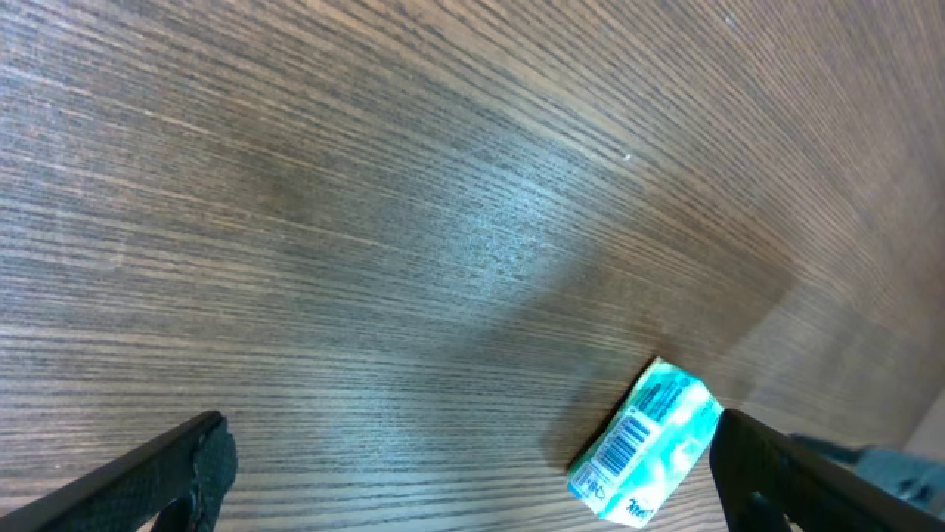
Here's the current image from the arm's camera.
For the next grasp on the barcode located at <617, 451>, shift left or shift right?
right

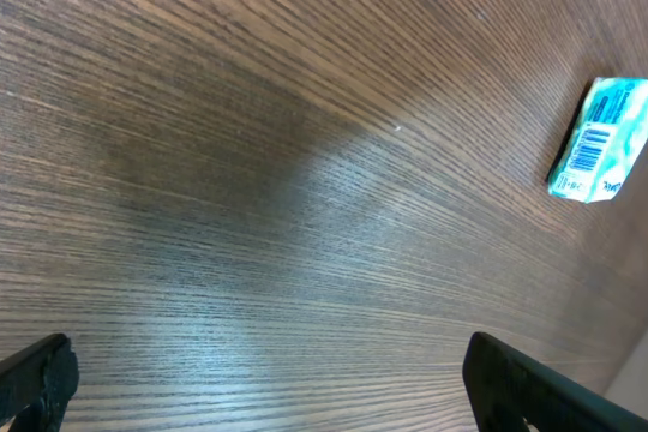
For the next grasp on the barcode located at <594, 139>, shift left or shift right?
right

